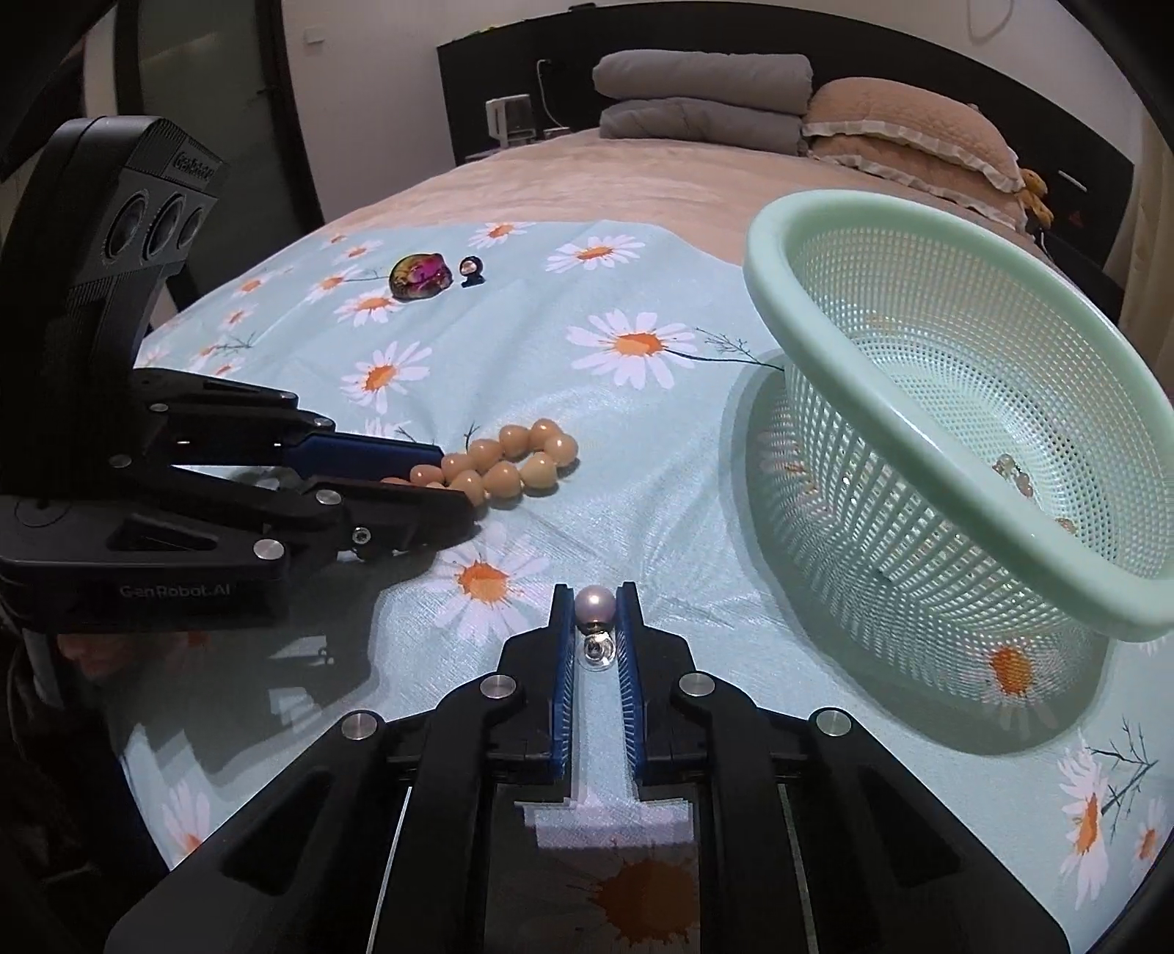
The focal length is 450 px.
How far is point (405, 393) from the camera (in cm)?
18.9
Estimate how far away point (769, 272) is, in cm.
9.9
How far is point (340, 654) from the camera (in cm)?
11.4
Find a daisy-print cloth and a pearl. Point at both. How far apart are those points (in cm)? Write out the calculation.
Daisy-print cloth: at (605, 329), depth ≈ 20.7 cm
Pearl: at (593, 601), depth ≈ 11.6 cm
Gap across the image ≈ 10.5 cm
Depth gap = 20.7 - 11.6 = 9.1 cm
Distance = sqrt(gap across the image^2 + depth gap^2) = sqrt(10.5^2 + 9.1^2) = 13.9 cm
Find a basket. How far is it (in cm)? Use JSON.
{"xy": [972, 439], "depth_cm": 14.9}
